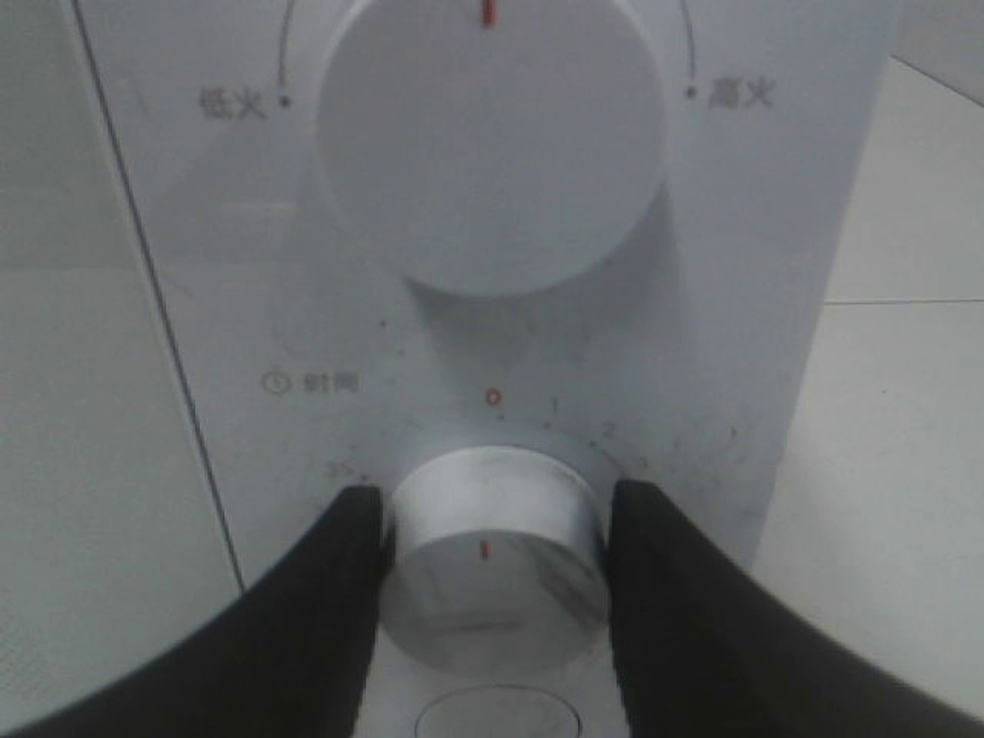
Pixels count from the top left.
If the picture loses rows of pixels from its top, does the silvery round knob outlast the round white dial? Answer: yes
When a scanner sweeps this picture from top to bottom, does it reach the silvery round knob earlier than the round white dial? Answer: no
